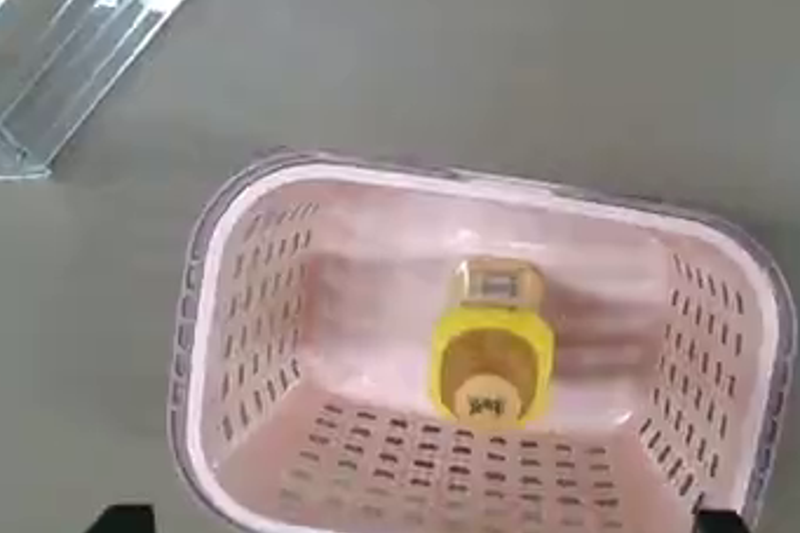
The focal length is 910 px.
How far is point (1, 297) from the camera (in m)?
0.627
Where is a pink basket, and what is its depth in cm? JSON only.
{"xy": [310, 435], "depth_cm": 56.1}
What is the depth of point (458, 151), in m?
0.607
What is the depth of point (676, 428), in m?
0.547
